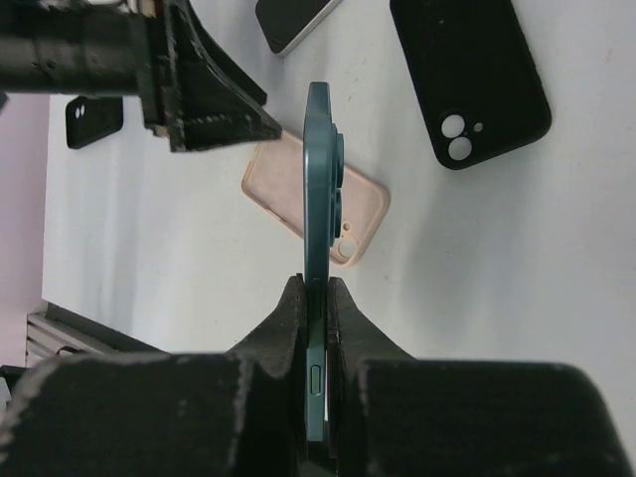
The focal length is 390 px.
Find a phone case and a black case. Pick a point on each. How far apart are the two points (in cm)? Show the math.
Phone case: at (272, 179), depth ≈ 37.8 cm
Black case: at (471, 65), depth ≈ 26.9 cm
Gap in the image plane ≈ 16.5 cm
Depth gap = 37.8 - 26.9 = 10.9 cm
Straight-line distance = √(gap in the image plane² + depth gap²) = √(16.5² + 10.9²) = 19.8 cm
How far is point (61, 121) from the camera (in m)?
0.651
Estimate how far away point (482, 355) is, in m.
0.269
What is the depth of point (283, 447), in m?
0.058
